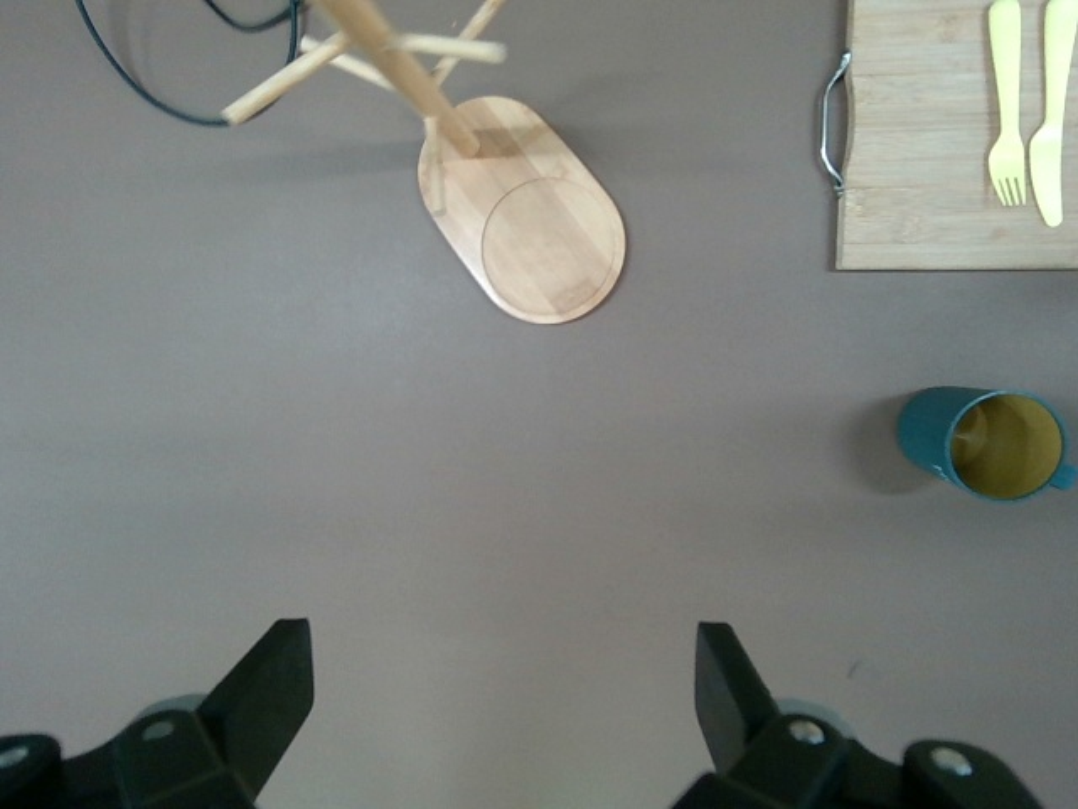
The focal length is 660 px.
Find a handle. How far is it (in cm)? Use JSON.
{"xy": [848, 58], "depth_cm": 52.9}
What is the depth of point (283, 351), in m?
0.63
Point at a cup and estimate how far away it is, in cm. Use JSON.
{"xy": [994, 442], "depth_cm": 53.4}
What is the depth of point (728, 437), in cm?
58.7
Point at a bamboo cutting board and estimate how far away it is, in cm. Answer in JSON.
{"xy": [918, 206], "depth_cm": 53.2}
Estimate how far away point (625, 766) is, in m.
0.63
